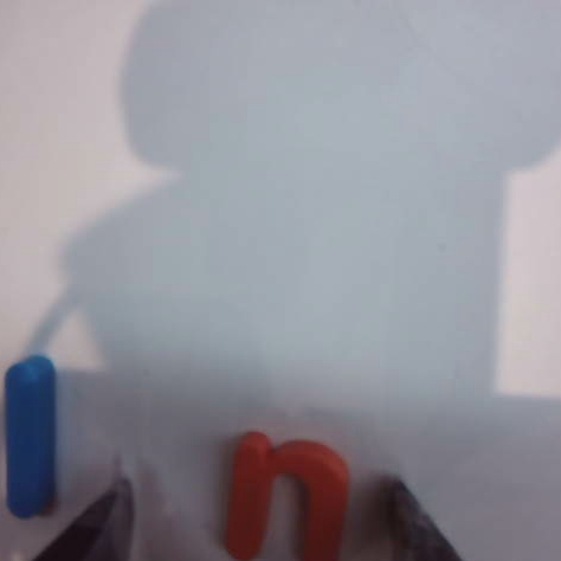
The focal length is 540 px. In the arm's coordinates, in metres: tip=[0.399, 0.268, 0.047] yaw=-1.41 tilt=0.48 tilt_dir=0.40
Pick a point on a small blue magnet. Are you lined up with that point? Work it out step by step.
Small blue magnet: at (28, 436)
Going straight down, the gripper lands at: (263, 486)
Gap right in the image ≈ -0.045 m
Gap up in the image ≈ 0.007 m
Image right, in the arm's axes = (cos(yaw), sin(yaw)) = (cos(-1.41), sin(-1.41)) = (0.160, -0.987)
Image up, in the arm's axes = (-sin(yaw), cos(yaw)) = (0.987, 0.160)
Move = gap right · image right + gap up · image up = -0.045 · (0.160, -0.987) + 0.007 · (0.987, 0.160) = (0.000, 0.046) m
Goal = tip + move = (0.399, 0.268) + (0.000, 0.046) = (0.399, 0.314) m
Distance to move = √(0.000² + 0.046²) = 0.046 m
Lined up (within 0.02 m)? 0.046 ≥ 0.02, so no
